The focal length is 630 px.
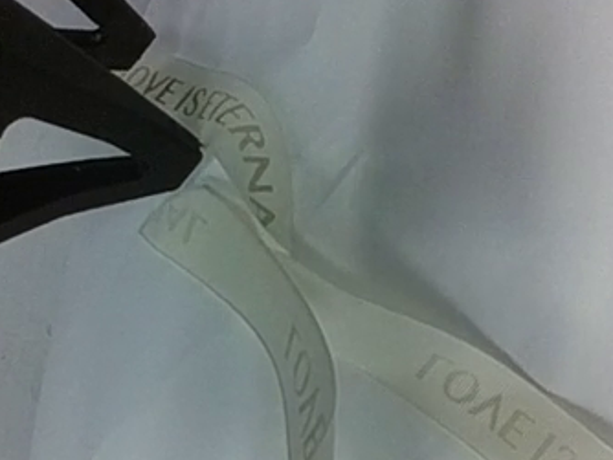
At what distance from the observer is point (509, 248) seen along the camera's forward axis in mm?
153

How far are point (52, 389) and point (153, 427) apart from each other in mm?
49

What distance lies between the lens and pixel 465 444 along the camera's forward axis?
0.514ft

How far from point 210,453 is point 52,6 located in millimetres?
200

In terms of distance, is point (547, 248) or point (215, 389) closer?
point (547, 248)

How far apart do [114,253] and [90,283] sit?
0.050 feet

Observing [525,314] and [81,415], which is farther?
[81,415]

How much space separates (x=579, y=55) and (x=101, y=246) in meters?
0.16

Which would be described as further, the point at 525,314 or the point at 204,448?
the point at 204,448

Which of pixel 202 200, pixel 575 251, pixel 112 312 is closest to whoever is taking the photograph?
pixel 575 251

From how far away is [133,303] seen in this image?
0.19 metres

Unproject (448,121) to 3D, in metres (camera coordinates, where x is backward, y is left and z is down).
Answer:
(-0.161, -0.037, -0.029)

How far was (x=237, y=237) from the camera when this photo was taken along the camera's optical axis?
17.2 centimetres

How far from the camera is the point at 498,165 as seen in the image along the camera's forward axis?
0.510 feet

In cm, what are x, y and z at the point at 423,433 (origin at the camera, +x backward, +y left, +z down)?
(-16.0, -3.1, 5.4)

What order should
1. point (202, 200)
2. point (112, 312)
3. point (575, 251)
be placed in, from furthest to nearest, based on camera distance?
point (112, 312)
point (202, 200)
point (575, 251)

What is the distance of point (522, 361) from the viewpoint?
0.500ft

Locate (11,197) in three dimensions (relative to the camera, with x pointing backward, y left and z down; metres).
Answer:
(-0.137, 0.069, -0.009)

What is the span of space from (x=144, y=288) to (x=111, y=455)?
0.188ft

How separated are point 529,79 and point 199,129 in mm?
93

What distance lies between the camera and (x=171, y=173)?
15.7 cm

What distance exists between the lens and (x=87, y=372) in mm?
201

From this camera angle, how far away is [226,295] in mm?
177
